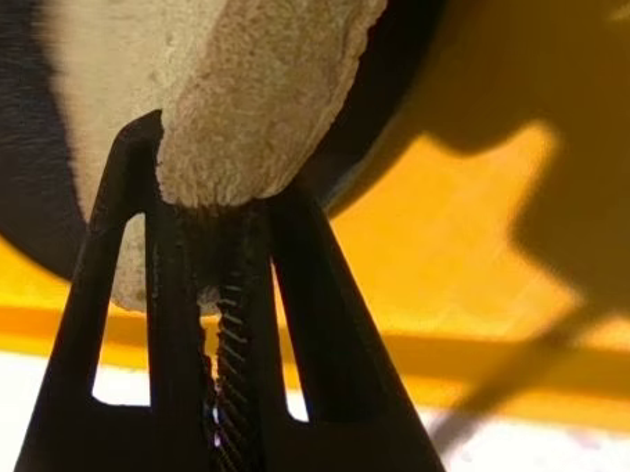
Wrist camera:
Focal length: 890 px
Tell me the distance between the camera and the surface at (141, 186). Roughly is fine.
12 centimetres

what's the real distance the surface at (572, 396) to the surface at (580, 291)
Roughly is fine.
2 centimetres

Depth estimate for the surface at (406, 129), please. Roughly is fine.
20 centimetres

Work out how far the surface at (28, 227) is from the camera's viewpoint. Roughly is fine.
25 centimetres

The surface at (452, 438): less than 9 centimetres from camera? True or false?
False

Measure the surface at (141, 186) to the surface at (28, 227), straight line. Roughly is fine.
15 centimetres

